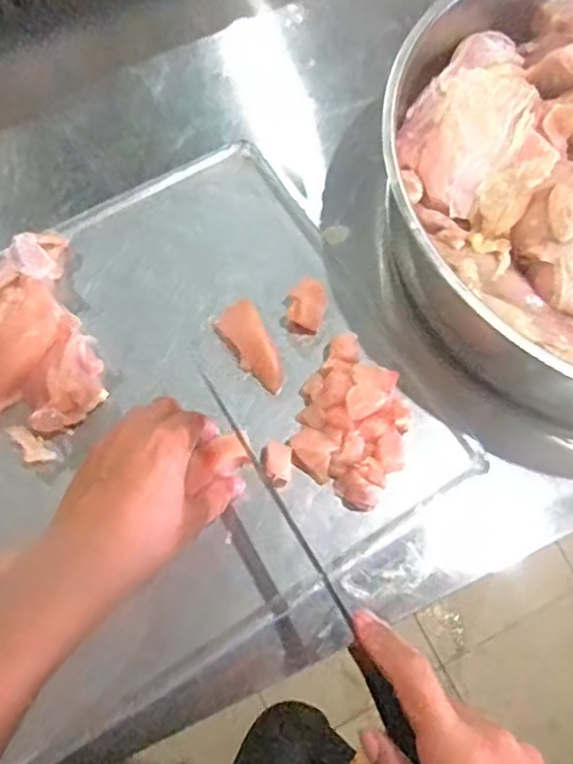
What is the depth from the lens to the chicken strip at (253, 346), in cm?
45.8
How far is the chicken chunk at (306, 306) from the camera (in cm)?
47.3
